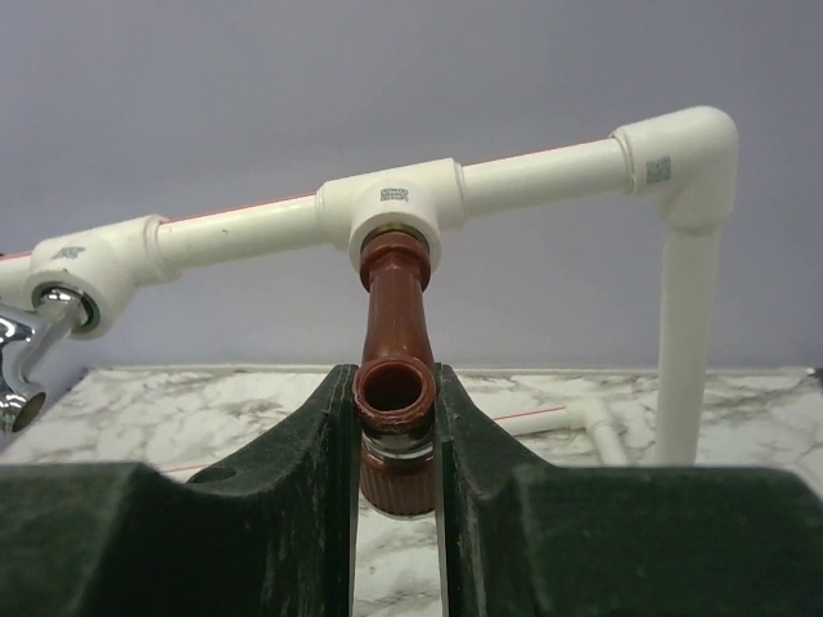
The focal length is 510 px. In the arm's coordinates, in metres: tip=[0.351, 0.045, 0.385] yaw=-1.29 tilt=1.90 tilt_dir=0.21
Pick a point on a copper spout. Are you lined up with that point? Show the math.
Copper spout: at (395, 388)
Where the gripper would land if lowered straight down: (395, 378)
Error right in the picture ≈ 0.002 m
Error up in the picture ≈ -0.014 m
Picture right, in the arm's axes = (cos(yaw), sin(yaw)) = (cos(-1.29), sin(-1.29)) = (0.277, -0.961)
Picture up, in the arm's axes = (-sin(yaw), cos(yaw)) = (0.961, 0.277)
Move = error right × picture right + error up × picture up = 0.002 × (0.277, -0.961) + (-0.014) × (0.961, 0.277) = (-0.013, -0.006) m
Goal = tip + move = (0.351, 0.045) + (-0.013, -0.006) = (0.338, 0.039) m
Length of the move = √((-0.013)² + (-0.006)²) = 0.014 m
Lined up (within 0.02 m)? 0.014 < 0.02, so yes
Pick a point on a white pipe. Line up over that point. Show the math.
White pipe: at (584, 170)
Where the gripper would land if lowered straight down: (395, 378)
Error right in the picture ≈ 0.084 m
Error up in the picture ≈ 0.097 m
Picture right, in the arm's axes = (cos(yaw), sin(yaw)) = (cos(-1.29), sin(-1.29)) = (0.277, -0.961)
Picture up, in the arm's axes = (-sin(yaw), cos(yaw)) = (0.961, 0.277)
Move = error right × picture right + error up × picture up = 0.084 × (0.277, -0.961) + 0.097 × (0.961, 0.277) = (0.116, -0.054) m
Goal = tip + move = (0.351, 0.045) + (0.116, -0.054) = (0.467, -0.009) m
Length of the move = √(0.116² + (-0.054)²) = 0.128 m
Lined up before the move (within 0.02 m)? 0.128 ≥ 0.02, so no
